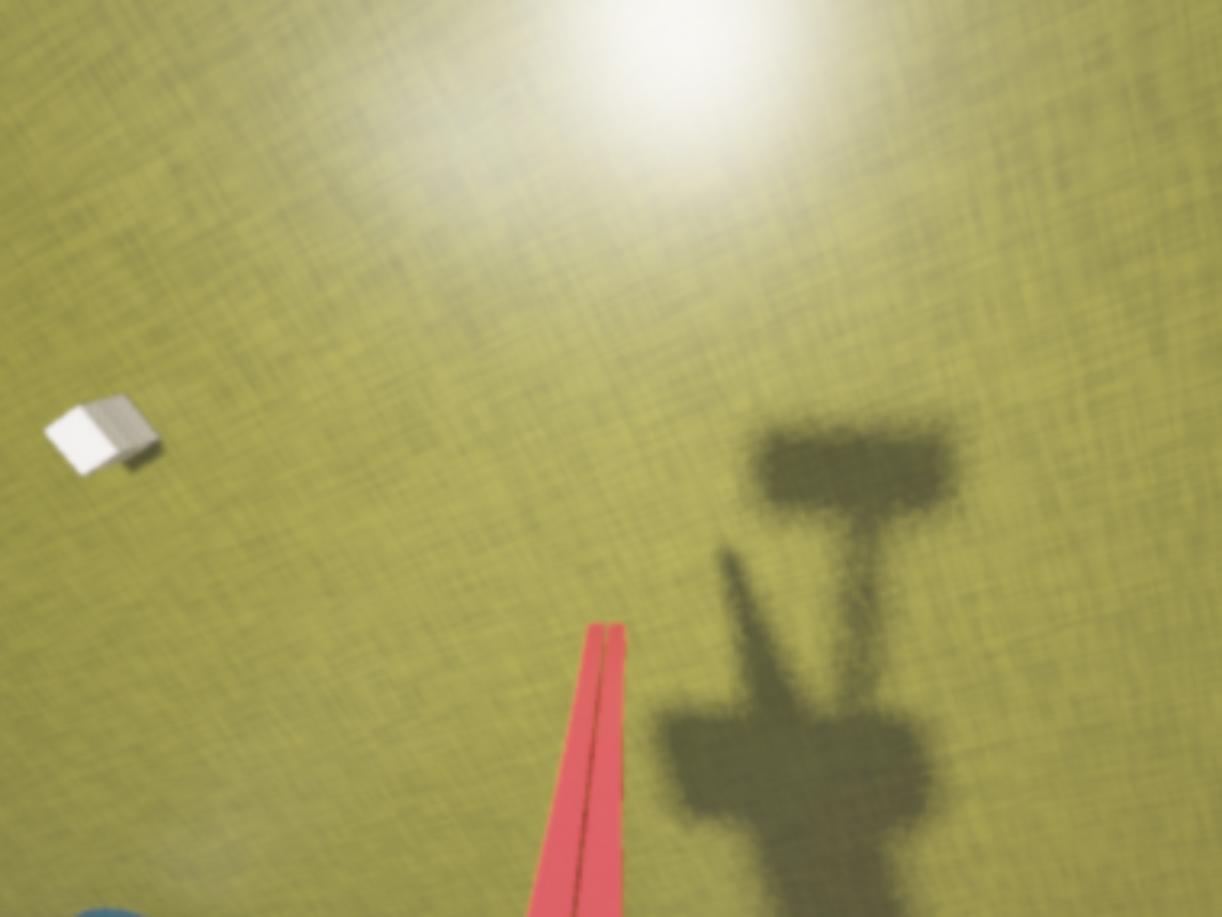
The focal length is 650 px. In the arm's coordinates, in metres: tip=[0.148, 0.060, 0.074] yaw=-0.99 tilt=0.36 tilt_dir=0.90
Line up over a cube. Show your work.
Cube: pixel (101, 432)
Going straight down, the gripper lands at: (685, 421)
Offset right in the picture ≈ -0.212 m
Offset up in the picture ≈ -0.009 m
Picture right, in the arm's axes = (cos(yaw), sin(yaw)) = (cos(-0.99), sin(-0.99)) = (0.549, -0.836)
Picture up, in the arm's axes = (-sin(yaw), cos(yaw)) = (0.836, 0.549)
Move = offset right × picture right + offset up × picture up = -0.212 × (0.549, -0.836) + (-0.009) × (0.836, 0.549) = (-0.124, 0.172) m
Goal = tip + move = (0.148, 0.060) + (-0.124, 0.172) = (0.024, 0.232) m
Distance to move = √((-0.124)² + 0.172²) = 0.212 m
Lined up already (within 0.02 m)? 0.212 ≥ 0.02, so no
